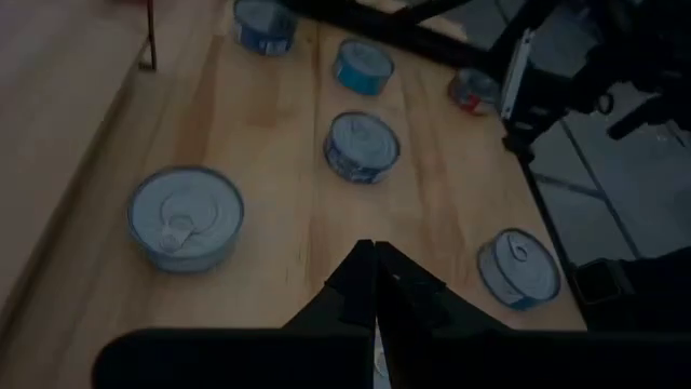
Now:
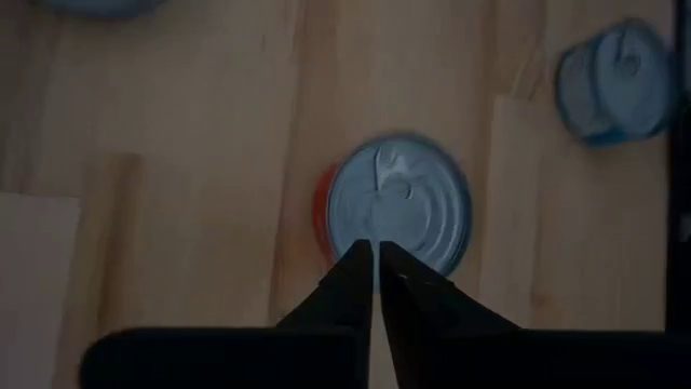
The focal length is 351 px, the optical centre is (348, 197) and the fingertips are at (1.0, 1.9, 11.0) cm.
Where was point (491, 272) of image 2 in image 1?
out of view
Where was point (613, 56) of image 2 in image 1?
[508, 249]
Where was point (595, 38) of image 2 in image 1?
[493, 239]
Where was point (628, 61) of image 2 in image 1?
[518, 249]
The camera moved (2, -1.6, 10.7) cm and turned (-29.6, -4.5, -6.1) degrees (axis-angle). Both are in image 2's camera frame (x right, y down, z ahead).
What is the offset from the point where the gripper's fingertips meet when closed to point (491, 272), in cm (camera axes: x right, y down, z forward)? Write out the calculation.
Match in image 1: out of view, so can't triangulate
Estimated depth ~ 23.8 cm
Right of the camera ~ 9.8 cm
Down from the camera ~ 5.2 cm
From the fingertips = (right, down, depth) - fingertips = (9.8, 5.2, 23.8) - (1.0, 1.9, 11.0) = (8.8, 3.3, 12.8) cm
If I closed now, would that point be between the fingertips? no
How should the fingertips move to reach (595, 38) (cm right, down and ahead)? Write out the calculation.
Match in image 1: (493, 239)
Lens distortion: small
Without the rotation = (493, 239) rotated by (29.6, 4.5, 6.1) degrees = (542, 67)
Parallax in x = 542 - 595 = -53 px
Pixels from centre = 542 - 348 = 194 px
Depth = (focal length * move right - pixels from centre * move ahead) / parallax = (351 * 2 - 194 * 10.7) / (-53) = (702 - 2075.8) / (-53) = -1373.8 / (-53) = 25.9 cm
Right of the camera ~ 18.5 cm
Down from the camera ~ -11.9 cm
From the fingertips = (right, down, depth) - fingertips = (18.5, -11.9, 25.9) - (1.0, 1.9, 11.0) = (17.5, -13.8, 14.9) cm
If I closed now, would that point be between the fingertips? no
